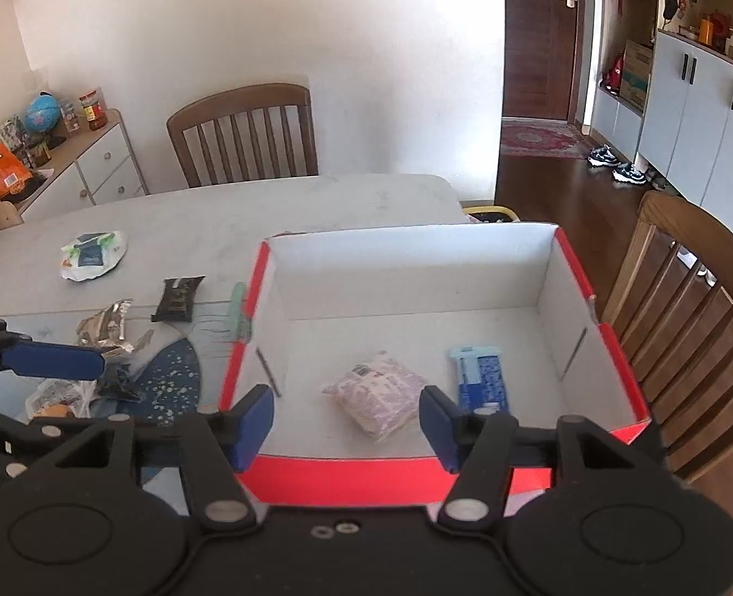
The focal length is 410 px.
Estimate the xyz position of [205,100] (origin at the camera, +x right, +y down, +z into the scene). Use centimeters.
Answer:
(-49.9, -61.5, 109.2)

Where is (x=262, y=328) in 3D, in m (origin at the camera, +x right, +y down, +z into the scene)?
(-0.084, 0.024, 0.324)

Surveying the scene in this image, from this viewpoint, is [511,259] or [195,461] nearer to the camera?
[195,461]

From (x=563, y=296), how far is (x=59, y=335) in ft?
1.997

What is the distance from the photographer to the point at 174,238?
22.97 inches

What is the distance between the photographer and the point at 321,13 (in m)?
1.006

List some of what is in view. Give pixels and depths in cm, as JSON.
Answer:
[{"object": "worktop", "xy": [357, 203], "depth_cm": 60.8}, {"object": "pinkish wrapped packet", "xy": [376, 390], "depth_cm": 31.9}, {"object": "blue packet", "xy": [481, 375], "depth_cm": 35.1}, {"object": "blue patterned mat", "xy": [173, 378], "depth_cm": 37.8}]

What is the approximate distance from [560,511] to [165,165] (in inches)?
62.45

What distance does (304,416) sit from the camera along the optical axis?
35.9cm

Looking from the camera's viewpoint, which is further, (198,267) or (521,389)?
(198,267)

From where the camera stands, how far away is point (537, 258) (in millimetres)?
379

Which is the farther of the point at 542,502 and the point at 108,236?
the point at 108,236

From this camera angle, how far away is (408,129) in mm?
1312

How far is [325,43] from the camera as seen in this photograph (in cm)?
107.5

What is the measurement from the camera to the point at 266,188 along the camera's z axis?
26.20 inches

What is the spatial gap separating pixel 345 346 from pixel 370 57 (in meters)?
1.070

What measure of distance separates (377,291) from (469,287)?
0.095 m

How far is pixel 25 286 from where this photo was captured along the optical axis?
52.1cm
